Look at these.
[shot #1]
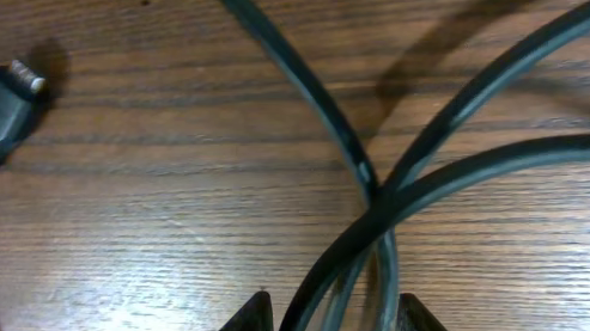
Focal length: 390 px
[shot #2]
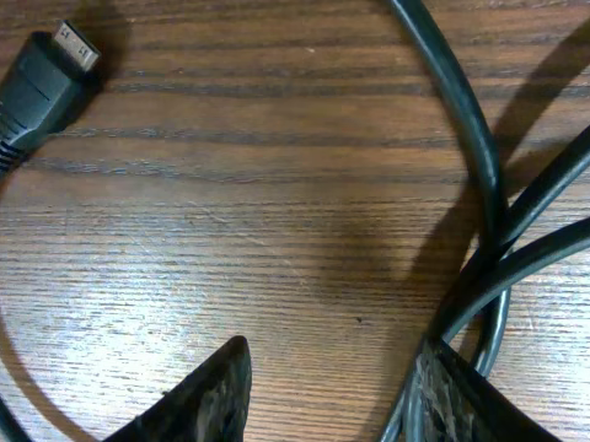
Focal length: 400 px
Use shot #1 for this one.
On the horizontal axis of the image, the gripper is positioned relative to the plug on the right.
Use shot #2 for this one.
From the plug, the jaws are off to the right as seen in the photo.
